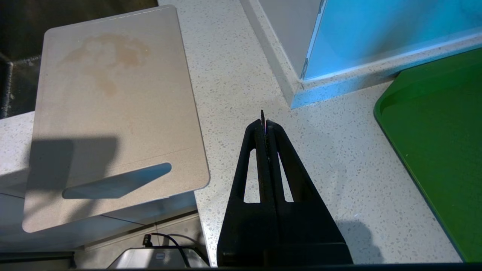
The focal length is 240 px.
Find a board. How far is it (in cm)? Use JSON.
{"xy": [113, 113], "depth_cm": 38.5}
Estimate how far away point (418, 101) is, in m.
0.375
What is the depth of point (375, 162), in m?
0.340
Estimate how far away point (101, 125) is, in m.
0.377
